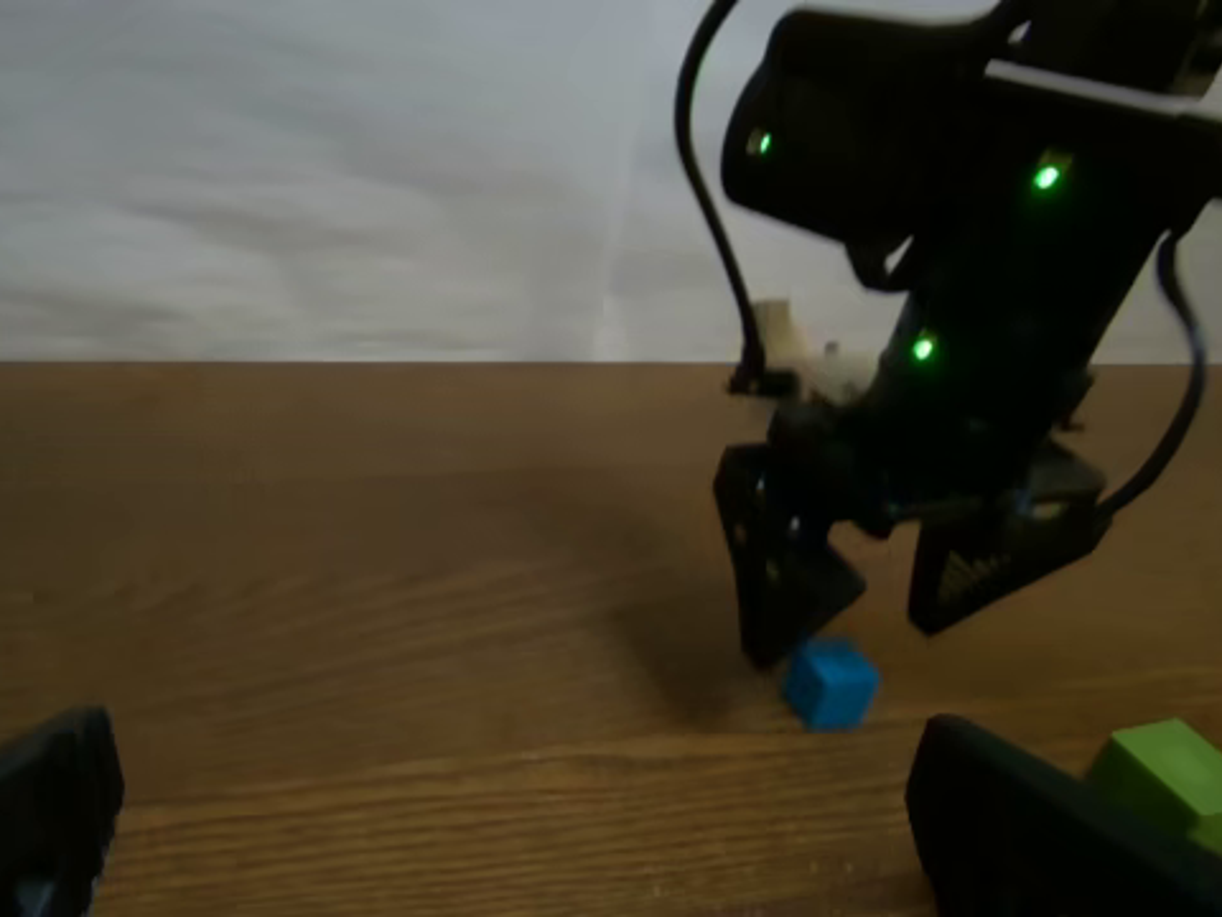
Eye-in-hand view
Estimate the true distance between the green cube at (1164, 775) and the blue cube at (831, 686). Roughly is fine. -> Somewhere around 16 centimeters.
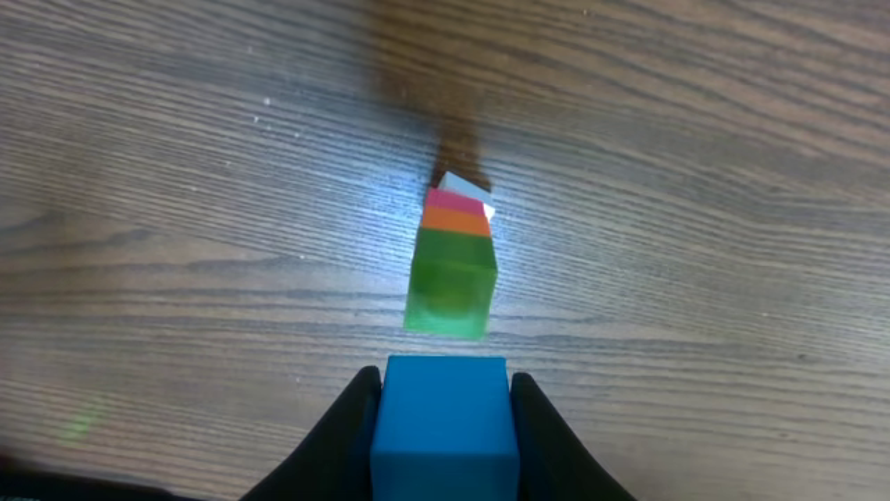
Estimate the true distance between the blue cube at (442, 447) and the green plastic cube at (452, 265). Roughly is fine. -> Somewhere around 7 centimeters.
